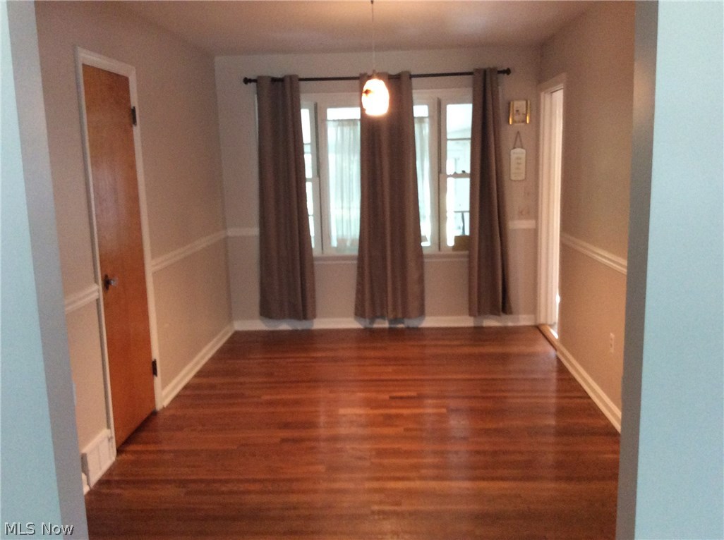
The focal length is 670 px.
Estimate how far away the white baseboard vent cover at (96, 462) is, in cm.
336.6
